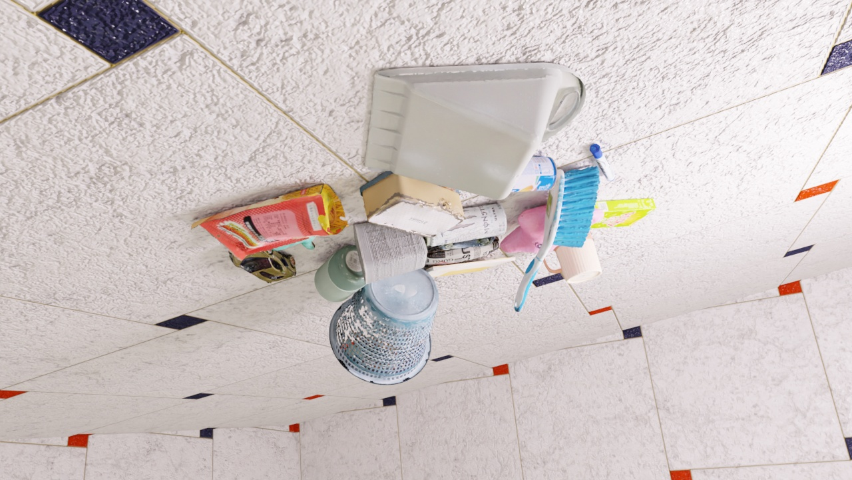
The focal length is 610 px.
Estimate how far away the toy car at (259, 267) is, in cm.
108.4
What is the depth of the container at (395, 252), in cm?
107.8
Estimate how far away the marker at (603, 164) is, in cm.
101.6
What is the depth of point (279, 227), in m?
0.890
